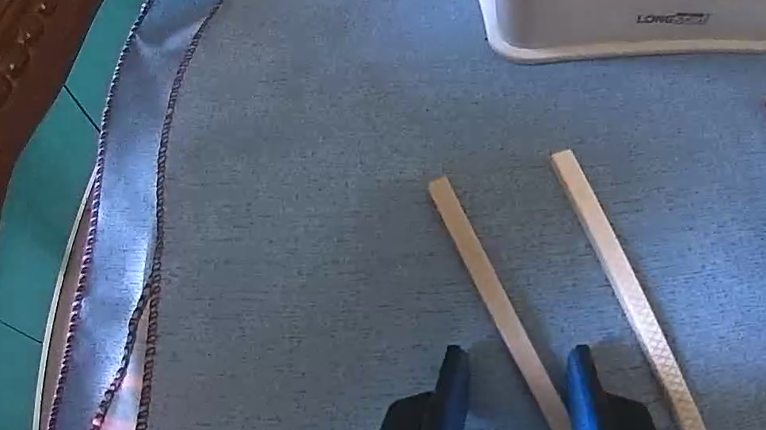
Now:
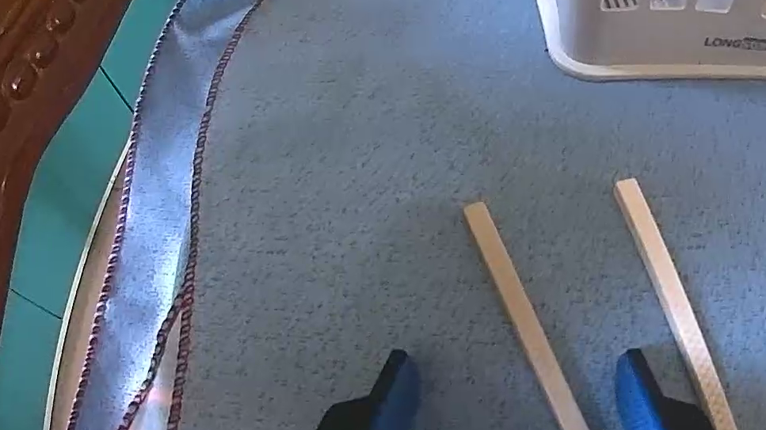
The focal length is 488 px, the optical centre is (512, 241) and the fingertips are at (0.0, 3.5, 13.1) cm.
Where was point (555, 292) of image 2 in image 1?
[500, 260]
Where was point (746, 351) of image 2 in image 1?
[690, 307]
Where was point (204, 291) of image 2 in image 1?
[170, 279]
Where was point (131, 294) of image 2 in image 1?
[104, 293]
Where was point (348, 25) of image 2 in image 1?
[298, 28]
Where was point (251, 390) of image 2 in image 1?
[214, 369]
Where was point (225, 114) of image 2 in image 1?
[185, 116]
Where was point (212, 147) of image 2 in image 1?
[174, 147]
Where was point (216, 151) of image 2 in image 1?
[178, 150]
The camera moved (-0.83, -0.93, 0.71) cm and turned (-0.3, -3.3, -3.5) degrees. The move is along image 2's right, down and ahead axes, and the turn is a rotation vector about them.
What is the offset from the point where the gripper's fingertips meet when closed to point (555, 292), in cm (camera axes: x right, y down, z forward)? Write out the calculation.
Same point in image 1: (500, 260)
Lens distortion: small
Corrected for the turn = (500, 260) rotated by (0.3, 3.3, 3.5) degrees = (527, 258)
Shift in y = 258 - 292 = -34 px
Pixels from centre = 258 - 241 = 17 px
Depth = (focal length * move down - pixels from centre * move ahead) / shift = (488 * (-0.93) - 17 * 0.71) / (-34) = (-453.84 - 12.07) / (-34) = -465.91 / (-34) = 13.7 cm
Right of the camera = (x - centre x) * depth / focal length = (555 - 512) * 13.7 / 488 = 1.2 cm
Down from the camera = (y - centre y) * depth / focal length = (292 - 241) * 13.7 / 488 = 1.4 cm
Offset = (right, down, depth) - fingertips = (1.2, 1.4, 13.7) - (0.0, 3.5, 13.1) = (1.2, -2.1, 0.6) cm
Between the fingers? maybe
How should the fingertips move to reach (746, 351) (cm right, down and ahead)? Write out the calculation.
Same point in image 1: (690, 307)
Lens distortion: too large to triangulate
Estimated depth ≈ 12.4 cm
Right of the camera ≈ 6.6 cm
Down from the camera ≈ 3.1 cm
Offset = (right, down, depth) - fingertips = (6.6, 3.1, 12.4) - (0.0, 3.5, 13.1) = (6.6, -0.4, -0.7) cm
Between the fingers? no
